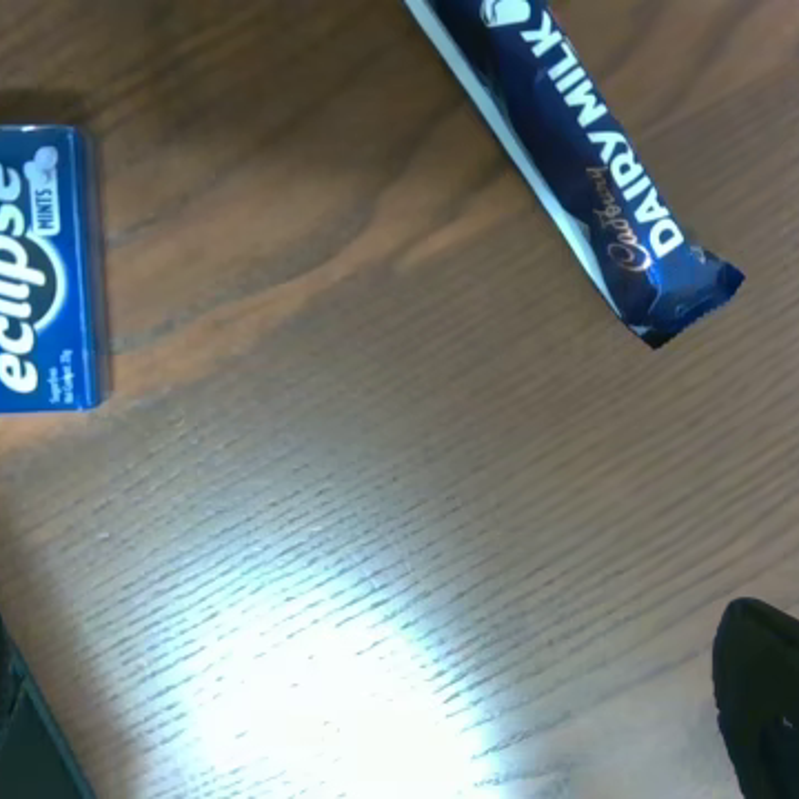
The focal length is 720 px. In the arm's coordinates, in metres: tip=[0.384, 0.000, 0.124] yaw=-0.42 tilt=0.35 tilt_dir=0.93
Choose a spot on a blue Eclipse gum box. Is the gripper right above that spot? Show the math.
Blue Eclipse gum box: at (25, 289)
Where the gripper would land: (320, 469)
Offset right in the picture ≈ -0.080 m
Offset up in the picture ≈ 0.055 m
Picture right, in the arm's axes = (cos(yaw), sin(yaw)) = (cos(-0.42), sin(-0.42)) = (0.913, -0.408)
Picture up, in the arm's axes = (-sin(yaw), cos(yaw)) = (0.408, 0.913)
Move = offset right · picture right + offset up · picture up = -0.080 · (0.913, -0.408) + 0.055 · (0.408, 0.913) = (-0.051, 0.083) m
Target = tip + move = (0.384, 0.000) + (-0.051, 0.083) = (0.333, 0.083) m
Distance to move = √((-0.051)² + 0.083²) = 0.097 m
Lined up (within 0.02 m)? 0.097 ≥ 0.02, so no
